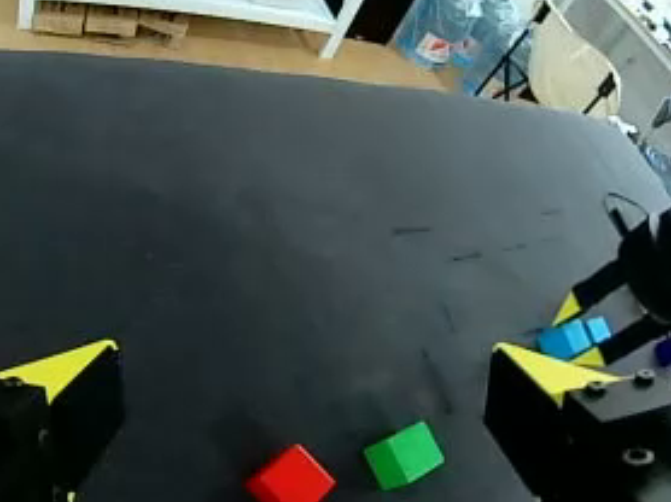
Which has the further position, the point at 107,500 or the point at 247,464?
the point at 247,464

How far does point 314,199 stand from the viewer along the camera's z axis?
0.391 m

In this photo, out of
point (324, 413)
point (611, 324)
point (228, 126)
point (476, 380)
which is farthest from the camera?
point (611, 324)

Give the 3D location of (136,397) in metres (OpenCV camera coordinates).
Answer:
(-0.105, 0.082, 0.253)

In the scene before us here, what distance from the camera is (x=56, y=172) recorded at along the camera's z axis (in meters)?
0.297

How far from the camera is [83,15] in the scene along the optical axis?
1290mm

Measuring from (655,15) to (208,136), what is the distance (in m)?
2.930

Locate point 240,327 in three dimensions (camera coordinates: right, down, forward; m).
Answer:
(-0.057, 0.047, 0.306)

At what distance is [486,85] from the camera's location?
6.541 ft

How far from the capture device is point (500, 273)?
17.48 inches

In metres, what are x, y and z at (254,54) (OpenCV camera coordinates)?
(-0.278, -0.675, 1.645)

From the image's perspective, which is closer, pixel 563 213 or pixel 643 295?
pixel 643 295

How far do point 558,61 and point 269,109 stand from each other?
145.8 centimetres

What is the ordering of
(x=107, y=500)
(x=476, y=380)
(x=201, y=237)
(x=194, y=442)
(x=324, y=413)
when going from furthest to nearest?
(x=476, y=380)
(x=201, y=237)
(x=324, y=413)
(x=194, y=442)
(x=107, y=500)

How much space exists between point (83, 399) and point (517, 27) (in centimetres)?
216.2

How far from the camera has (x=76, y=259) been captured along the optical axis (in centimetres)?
27.5

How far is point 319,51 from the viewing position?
181.8cm

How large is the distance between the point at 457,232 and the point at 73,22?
140.1 cm

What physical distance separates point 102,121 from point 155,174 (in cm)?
6.1

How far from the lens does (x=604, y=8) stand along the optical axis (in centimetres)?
266.4

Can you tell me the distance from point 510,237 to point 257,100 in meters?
0.274

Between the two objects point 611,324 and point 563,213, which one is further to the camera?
point 563,213

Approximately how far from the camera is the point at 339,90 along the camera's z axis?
1.582ft
